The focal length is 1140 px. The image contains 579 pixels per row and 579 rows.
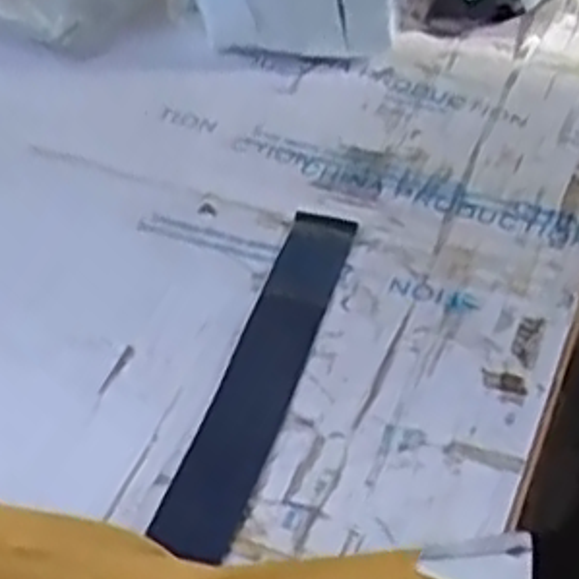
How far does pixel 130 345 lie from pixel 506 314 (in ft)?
0.666

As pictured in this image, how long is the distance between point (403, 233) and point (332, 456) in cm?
16.4

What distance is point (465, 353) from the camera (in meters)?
0.602

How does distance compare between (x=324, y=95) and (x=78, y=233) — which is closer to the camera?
(x=78, y=233)

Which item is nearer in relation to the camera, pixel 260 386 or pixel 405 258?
pixel 260 386

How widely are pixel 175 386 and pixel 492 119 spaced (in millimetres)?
291

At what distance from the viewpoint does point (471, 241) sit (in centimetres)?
66.6

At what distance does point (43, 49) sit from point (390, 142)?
23.8cm

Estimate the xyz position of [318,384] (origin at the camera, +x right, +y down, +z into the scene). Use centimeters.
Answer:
(1.5, 4.9, 58.3)

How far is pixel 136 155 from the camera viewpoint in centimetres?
71.9

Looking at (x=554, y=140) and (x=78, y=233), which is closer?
(x=78, y=233)

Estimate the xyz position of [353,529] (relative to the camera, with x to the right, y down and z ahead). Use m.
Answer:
(0.030, 0.111, 0.523)

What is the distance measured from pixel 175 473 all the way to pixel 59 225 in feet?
0.621

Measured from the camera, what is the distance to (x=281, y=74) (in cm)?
76.0

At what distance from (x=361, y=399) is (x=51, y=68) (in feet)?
1.093

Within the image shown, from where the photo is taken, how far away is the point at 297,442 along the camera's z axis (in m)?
0.561

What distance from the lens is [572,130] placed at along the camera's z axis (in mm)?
743

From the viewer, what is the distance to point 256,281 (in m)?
0.637

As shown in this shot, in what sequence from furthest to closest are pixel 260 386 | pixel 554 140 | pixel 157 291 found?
pixel 554 140
pixel 157 291
pixel 260 386

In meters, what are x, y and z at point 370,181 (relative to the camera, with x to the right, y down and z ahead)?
(0.049, -0.065, 0.700)

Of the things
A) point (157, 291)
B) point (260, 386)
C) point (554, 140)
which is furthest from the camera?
point (554, 140)

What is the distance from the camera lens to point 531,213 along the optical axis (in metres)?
0.677

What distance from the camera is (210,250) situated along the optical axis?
65.6cm
